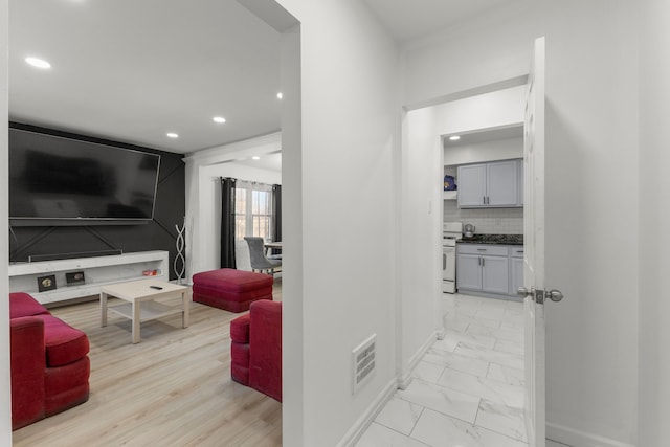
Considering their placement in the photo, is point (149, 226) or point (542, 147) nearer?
point (542, 147)

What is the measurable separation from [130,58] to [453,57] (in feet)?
8.43

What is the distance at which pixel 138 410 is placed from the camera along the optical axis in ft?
6.37

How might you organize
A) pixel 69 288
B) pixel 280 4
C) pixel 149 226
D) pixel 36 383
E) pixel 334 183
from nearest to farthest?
pixel 280 4 → pixel 334 183 → pixel 36 383 → pixel 69 288 → pixel 149 226

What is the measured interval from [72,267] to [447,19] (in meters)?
5.41

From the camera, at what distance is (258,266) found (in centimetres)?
558

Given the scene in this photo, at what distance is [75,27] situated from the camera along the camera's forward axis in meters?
2.11

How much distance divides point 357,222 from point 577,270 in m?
1.26

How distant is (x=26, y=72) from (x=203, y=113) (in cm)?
156

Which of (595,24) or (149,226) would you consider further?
(149,226)

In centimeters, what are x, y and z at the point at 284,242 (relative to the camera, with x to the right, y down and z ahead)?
(-23, 9, 139)

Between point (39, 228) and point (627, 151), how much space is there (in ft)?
20.7

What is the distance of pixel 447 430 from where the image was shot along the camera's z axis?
1.77 meters

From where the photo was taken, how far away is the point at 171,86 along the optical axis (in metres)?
3.04

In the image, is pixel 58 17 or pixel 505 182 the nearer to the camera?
pixel 58 17

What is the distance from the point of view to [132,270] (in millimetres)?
5172

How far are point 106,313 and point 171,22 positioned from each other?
125 inches

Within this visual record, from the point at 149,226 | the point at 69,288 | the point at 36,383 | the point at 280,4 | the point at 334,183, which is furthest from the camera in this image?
the point at 149,226

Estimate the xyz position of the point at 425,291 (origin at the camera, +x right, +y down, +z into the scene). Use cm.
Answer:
(86, 64, 285)

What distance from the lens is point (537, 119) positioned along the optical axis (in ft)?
4.31

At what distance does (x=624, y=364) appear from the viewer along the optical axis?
1.57m

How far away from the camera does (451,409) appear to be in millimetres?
1963

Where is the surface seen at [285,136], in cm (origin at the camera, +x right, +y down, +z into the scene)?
(-23, -40, 137)
